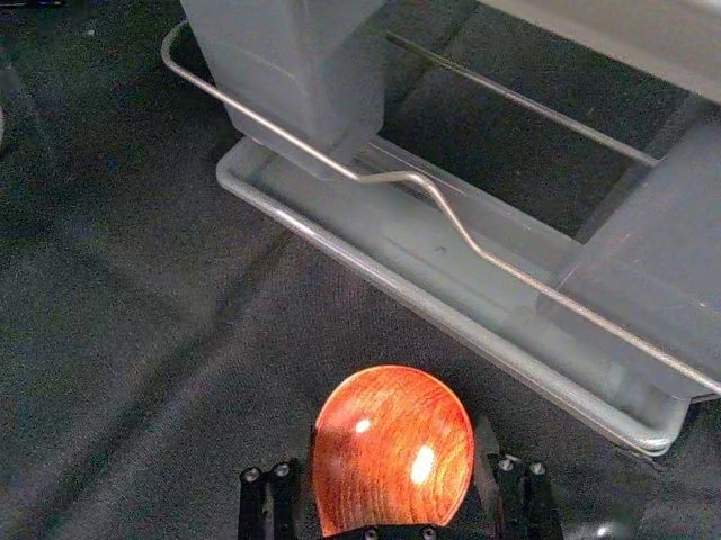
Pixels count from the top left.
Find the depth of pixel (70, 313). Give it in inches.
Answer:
8.6 inches
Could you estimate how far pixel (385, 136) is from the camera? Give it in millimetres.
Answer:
258 millimetres
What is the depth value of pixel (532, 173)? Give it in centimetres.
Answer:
24.6 centimetres
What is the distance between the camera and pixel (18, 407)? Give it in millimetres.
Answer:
200 millimetres
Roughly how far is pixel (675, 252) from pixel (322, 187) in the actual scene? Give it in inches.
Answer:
6.3 inches
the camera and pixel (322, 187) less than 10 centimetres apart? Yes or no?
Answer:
no
